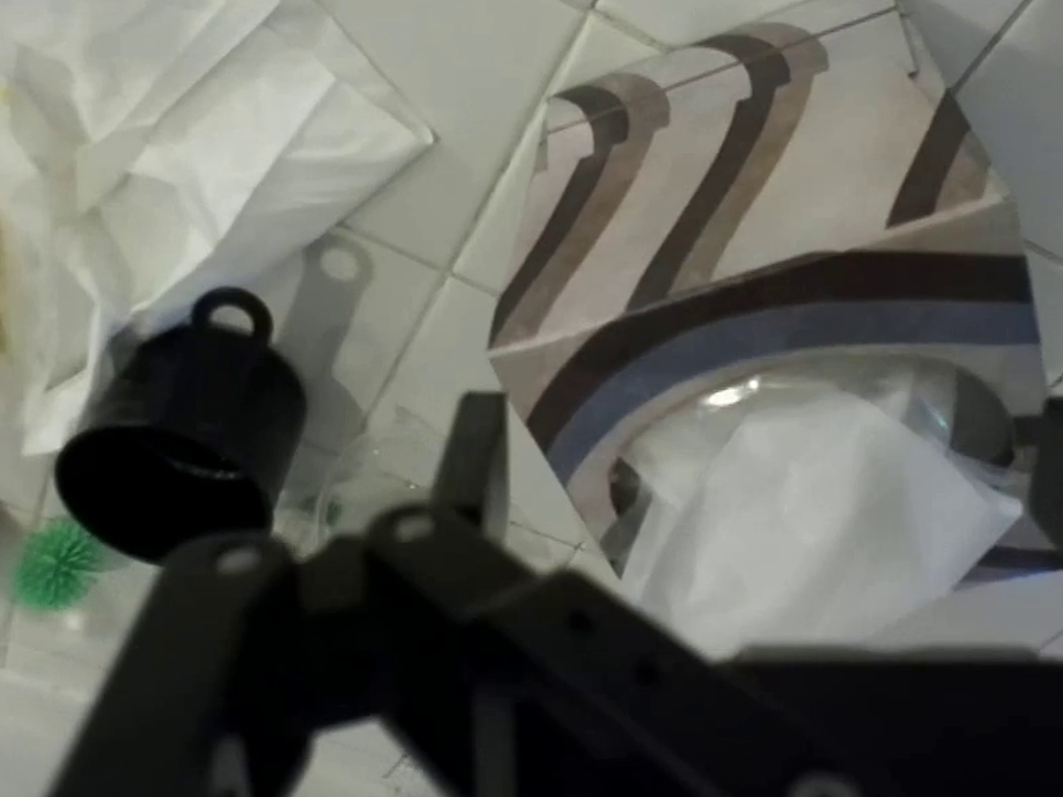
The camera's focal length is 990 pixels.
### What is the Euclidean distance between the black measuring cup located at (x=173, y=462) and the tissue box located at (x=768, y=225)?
300 millimetres

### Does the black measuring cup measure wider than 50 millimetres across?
yes

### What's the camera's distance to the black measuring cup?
408 millimetres

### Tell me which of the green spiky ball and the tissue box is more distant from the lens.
the green spiky ball

